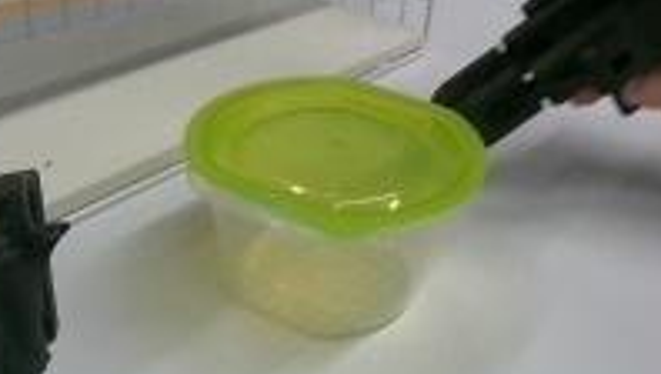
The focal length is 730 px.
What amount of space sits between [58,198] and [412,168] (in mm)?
143

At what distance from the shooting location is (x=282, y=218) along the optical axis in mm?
216

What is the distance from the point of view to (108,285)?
0.28 m

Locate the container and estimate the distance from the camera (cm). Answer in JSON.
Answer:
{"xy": [338, 168], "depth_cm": 27.8}

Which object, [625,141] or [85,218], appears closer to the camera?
[85,218]

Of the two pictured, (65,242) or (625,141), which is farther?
(625,141)

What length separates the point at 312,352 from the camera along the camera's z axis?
0.26 metres

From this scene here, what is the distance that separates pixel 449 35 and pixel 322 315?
0.34 metres

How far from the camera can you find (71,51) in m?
0.42

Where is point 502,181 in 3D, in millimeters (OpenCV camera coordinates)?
(87, -3, 368)

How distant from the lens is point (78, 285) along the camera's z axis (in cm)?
27.4

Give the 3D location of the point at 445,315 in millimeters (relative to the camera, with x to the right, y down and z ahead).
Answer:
(44, 49, 277)

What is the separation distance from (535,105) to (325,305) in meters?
0.13

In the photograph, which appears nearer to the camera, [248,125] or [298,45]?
[248,125]

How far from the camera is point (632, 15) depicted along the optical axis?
0.28 metres

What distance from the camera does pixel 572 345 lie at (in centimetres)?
26.9

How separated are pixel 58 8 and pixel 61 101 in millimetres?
141

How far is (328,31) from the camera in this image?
49.0 cm
